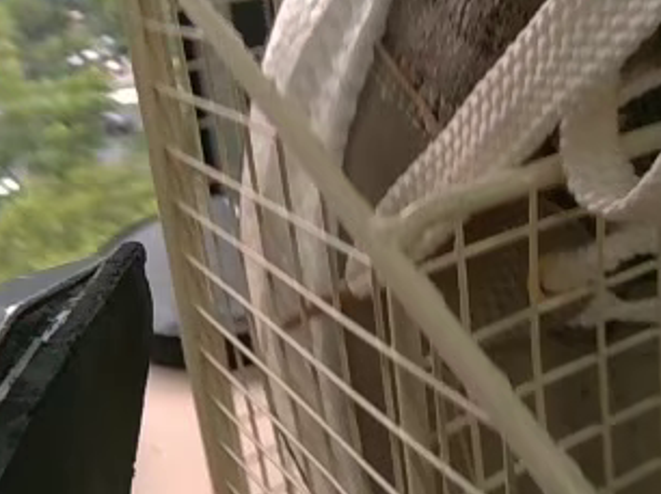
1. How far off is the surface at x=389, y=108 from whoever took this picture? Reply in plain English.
Relative to the camera, the surface at x=389, y=108 sits at a depth of 150 millimeters.
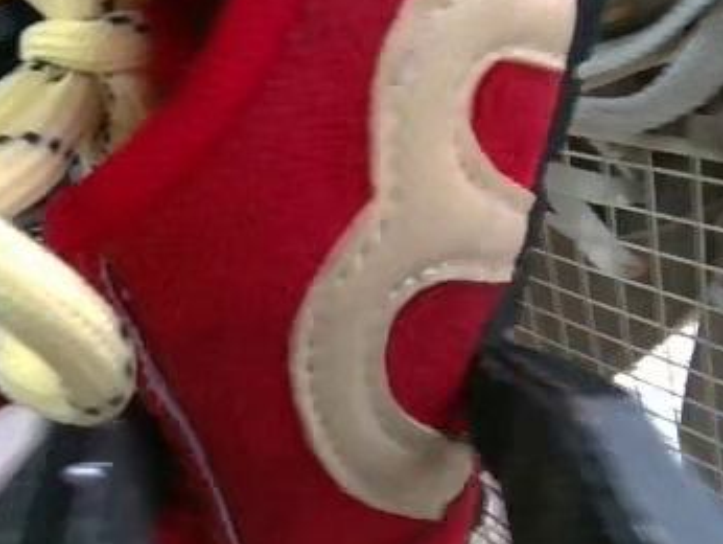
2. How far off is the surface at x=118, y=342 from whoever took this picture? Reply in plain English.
Relative to the camera, the surface at x=118, y=342 sits at a depth of 69 millimeters.
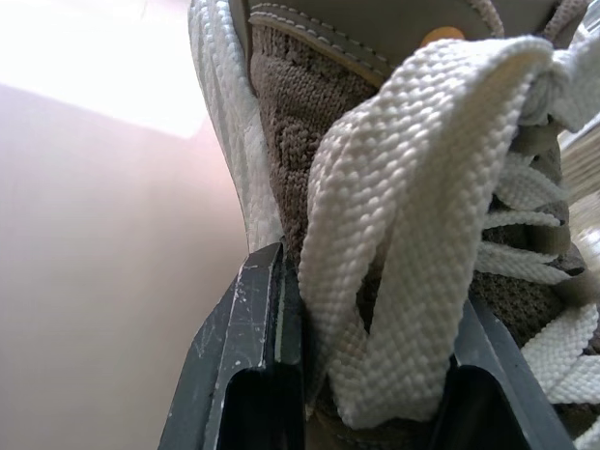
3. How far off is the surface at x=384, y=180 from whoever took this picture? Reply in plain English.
Relative to the camera, the surface at x=384, y=180 sits at a depth of 59 millimeters.
